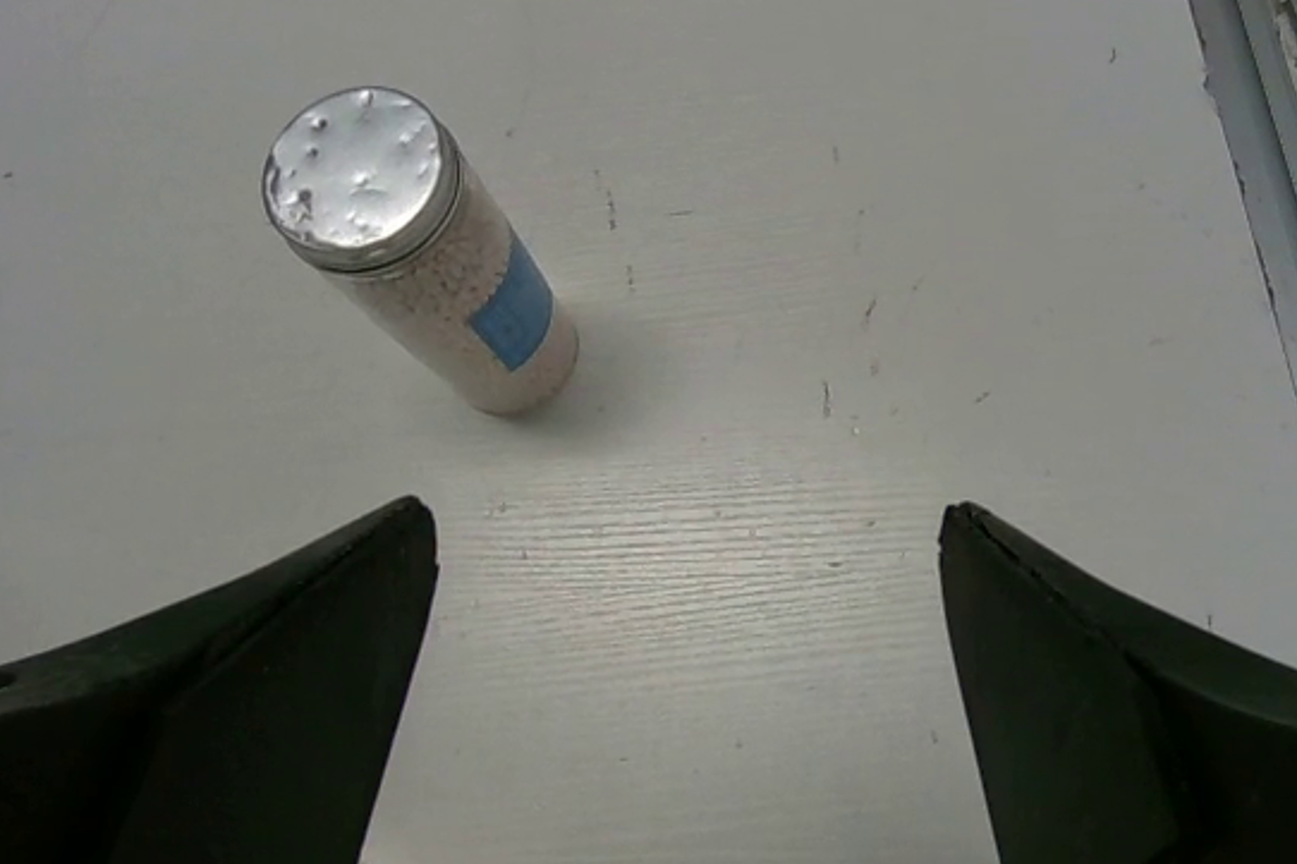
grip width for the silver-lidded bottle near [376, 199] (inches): 2.1
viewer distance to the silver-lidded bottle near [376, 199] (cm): 27.1
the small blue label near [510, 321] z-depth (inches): 13.4
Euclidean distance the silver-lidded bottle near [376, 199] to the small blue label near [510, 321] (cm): 7.9
